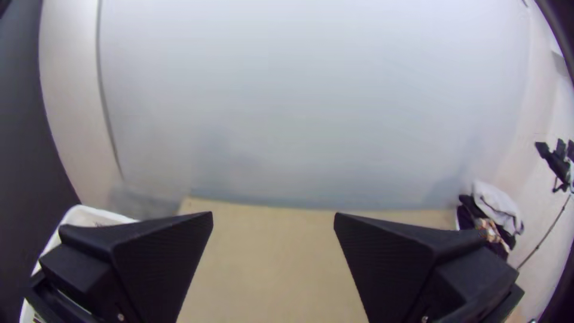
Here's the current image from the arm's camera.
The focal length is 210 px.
Operator: Estimate depth: pixel (x=194, y=14).
Options: 39.5 centimeters | 72.1 centimeters
Robot: 39.5 centimeters
Operator: How far back is pixel (x=121, y=74) relative to pixel (x=295, y=288), as seen by the camera?
Options: 5.3 centimeters | 10.2 centimeters | 2.8 centimeters | 1.4 centimeters
Robot: 10.2 centimeters
Operator: Could you estimate how much farther pixel (x=363, y=190) is from the camera than pixel (x=421, y=123)?
Options: 32.8 centimeters | 15.1 centimeters | 154.6 centimeters | 71.2 centimeters
Robot: 15.1 centimeters
Operator: Looking at this photo, what's the depth of pixel (x=381, y=126)?
Options: 95.4 centimeters | 32.2 centimeters | 55.4 centimeters | 18.7 centimeters
Robot: 55.4 centimeters
Operator: how far pixel (x=363, y=190) from pixel (x=194, y=14)
Options: 50.5 centimeters | 76.8 centimeters
Robot: 76.8 centimeters
